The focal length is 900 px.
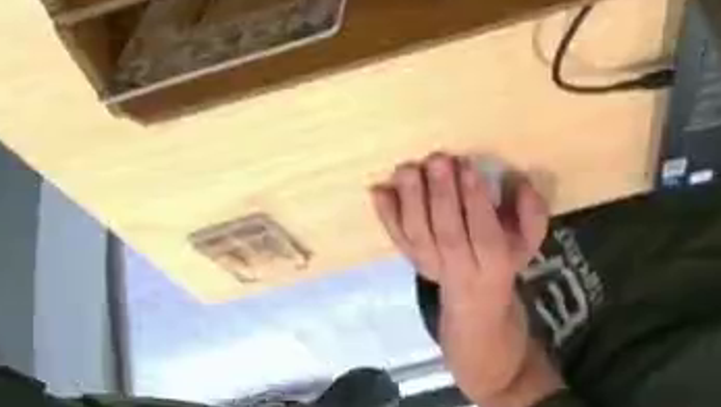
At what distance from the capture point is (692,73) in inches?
20.05

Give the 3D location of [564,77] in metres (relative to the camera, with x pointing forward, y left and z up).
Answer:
(0.512, -0.118, 0.072)

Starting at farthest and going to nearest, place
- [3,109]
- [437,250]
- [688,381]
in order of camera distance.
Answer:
[688,381], [437,250], [3,109]

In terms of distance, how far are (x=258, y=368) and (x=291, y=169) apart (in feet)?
8.745

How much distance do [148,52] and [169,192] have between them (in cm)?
36.1

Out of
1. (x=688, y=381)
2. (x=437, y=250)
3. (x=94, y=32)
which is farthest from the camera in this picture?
(x=688, y=381)

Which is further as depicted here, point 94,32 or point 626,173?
point 626,173

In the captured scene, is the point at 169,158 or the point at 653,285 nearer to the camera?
the point at 169,158

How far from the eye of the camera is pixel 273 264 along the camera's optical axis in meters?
0.676

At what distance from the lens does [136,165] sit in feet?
1.760

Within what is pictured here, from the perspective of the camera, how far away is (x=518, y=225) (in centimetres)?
62.7

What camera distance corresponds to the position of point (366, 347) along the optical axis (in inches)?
123.07

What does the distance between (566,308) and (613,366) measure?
8.8cm

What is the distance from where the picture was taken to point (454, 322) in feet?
2.311

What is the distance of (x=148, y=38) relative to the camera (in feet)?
0.717

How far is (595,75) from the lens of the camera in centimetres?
51.7

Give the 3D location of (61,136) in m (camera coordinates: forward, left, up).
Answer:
(0.501, 0.155, 0.035)

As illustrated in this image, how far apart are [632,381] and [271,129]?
484 millimetres

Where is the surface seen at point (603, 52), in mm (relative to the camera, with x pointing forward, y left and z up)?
(499, -138, 85)

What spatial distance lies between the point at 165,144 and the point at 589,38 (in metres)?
0.241

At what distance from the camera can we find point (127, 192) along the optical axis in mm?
558

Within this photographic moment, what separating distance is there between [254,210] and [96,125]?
0.136 m

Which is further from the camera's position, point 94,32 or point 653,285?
point 653,285
